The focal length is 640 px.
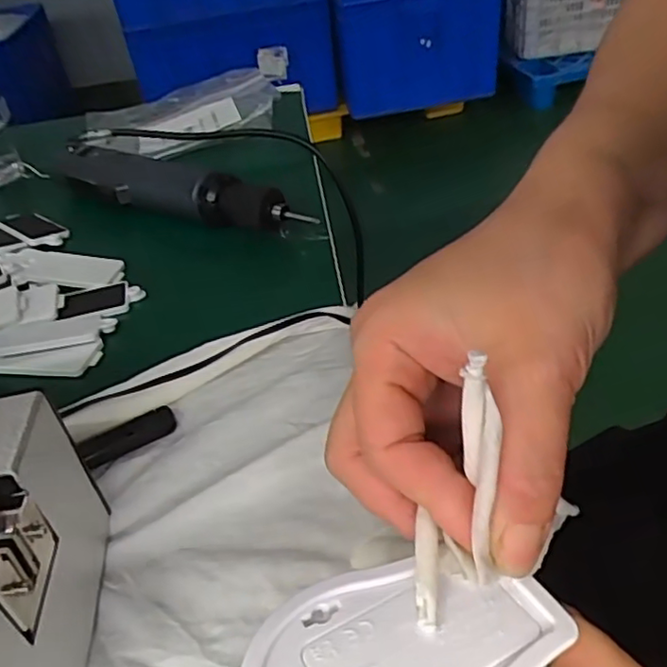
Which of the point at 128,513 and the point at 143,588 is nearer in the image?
the point at 143,588

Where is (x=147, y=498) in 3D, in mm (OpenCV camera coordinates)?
(-83, 74, 285)

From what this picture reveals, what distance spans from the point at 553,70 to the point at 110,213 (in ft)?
6.631

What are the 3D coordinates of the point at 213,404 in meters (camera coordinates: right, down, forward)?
(-0.063, 0.037, 0.332)

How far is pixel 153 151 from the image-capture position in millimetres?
590

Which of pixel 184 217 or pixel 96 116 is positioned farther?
pixel 96 116

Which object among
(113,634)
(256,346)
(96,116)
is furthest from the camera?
(96,116)

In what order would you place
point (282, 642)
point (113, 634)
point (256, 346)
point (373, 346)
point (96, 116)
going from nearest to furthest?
point (282, 642) < point (373, 346) < point (113, 634) < point (256, 346) < point (96, 116)

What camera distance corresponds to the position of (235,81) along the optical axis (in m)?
0.676

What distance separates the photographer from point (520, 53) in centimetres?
235.0

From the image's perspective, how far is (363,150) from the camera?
235.4cm

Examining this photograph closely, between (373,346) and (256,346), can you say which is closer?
(373,346)

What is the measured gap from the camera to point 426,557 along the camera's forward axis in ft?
0.629

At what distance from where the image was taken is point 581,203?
0.201 metres

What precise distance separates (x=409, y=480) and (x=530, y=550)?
0.040m

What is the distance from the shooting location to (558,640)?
171mm

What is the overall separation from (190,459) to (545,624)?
17.7cm

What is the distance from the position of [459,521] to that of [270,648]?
0.065m

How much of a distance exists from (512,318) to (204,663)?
6.38 inches

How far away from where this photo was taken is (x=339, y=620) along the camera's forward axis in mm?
185

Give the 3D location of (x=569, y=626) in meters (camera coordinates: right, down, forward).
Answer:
(0.064, 0.080, 0.174)

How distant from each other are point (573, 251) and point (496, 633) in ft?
0.368

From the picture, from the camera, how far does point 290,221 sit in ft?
1.472
